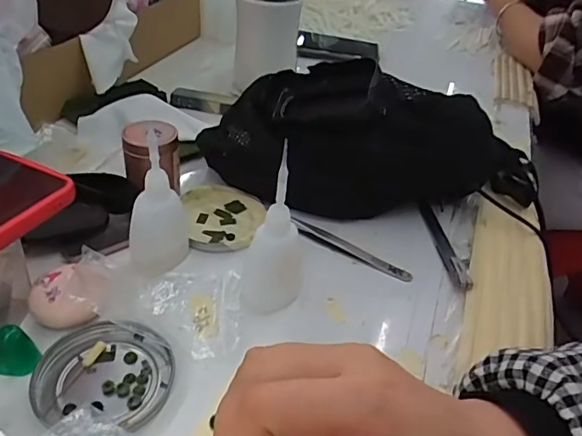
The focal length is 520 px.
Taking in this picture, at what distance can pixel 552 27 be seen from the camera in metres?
0.74

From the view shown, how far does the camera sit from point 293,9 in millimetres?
582

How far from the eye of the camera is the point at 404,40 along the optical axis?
0.88 metres

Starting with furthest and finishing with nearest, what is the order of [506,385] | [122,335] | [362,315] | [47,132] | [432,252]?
[47,132], [432,252], [362,315], [122,335], [506,385]

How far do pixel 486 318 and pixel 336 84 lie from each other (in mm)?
214

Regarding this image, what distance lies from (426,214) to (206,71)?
40.8 cm

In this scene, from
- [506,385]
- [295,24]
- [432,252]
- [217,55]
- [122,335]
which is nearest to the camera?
[506,385]

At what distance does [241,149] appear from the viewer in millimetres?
445

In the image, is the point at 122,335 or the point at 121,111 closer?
the point at 122,335

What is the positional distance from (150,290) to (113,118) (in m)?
0.24

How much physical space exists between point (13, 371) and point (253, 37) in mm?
463

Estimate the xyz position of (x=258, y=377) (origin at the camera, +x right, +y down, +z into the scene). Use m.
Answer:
(-0.012, 0.060, 0.196)

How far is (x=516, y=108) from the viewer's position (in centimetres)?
69.3

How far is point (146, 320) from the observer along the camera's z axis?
349 millimetres

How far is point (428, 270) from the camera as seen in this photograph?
42.1 cm

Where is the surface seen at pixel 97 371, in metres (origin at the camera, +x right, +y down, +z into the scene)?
(-0.118, 0.094, 0.319)

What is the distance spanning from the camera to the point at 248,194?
464 millimetres

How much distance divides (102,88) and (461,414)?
19.98 inches

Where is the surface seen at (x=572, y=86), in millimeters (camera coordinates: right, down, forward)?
(398, -187, 739)

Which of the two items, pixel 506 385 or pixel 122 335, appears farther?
pixel 122 335

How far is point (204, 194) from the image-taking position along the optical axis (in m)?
0.47

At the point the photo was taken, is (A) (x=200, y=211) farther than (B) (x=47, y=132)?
No

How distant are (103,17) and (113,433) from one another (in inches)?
17.05
